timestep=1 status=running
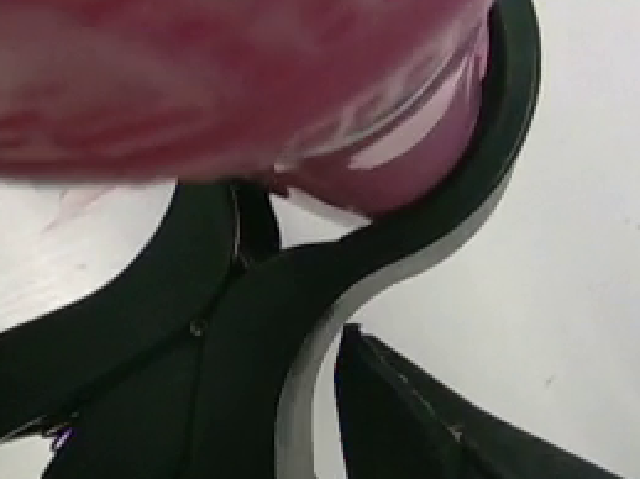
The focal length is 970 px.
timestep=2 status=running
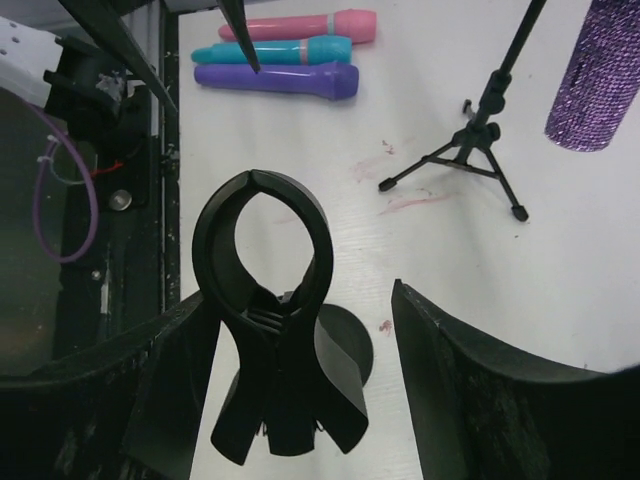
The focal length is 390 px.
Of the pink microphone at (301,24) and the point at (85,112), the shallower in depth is the point at (85,112).
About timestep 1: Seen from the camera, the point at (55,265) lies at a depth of 47.2 cm.
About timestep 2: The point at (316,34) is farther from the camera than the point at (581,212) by 8.4 cm.
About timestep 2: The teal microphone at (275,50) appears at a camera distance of 54.9 cm.
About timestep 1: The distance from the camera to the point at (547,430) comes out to 47.3 cm.
